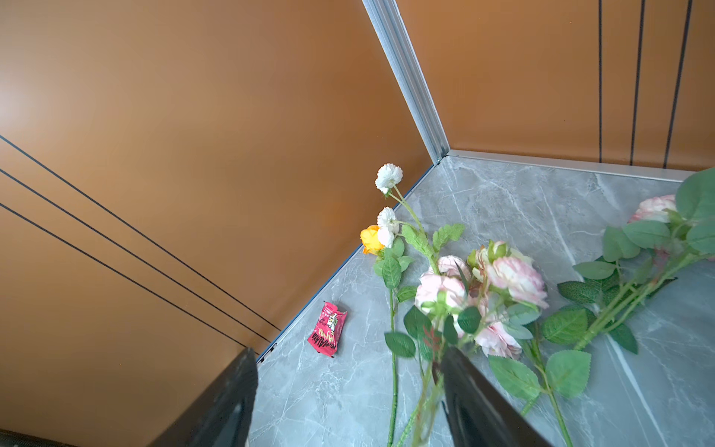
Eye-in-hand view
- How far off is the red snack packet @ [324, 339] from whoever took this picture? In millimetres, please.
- 484 mm
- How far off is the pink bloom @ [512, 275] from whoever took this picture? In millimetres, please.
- 318 mm
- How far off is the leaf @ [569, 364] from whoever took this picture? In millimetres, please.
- 266 mm
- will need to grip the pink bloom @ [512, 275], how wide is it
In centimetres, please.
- 4.5 cm
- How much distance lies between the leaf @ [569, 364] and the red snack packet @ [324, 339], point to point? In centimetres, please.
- 36.5 cm
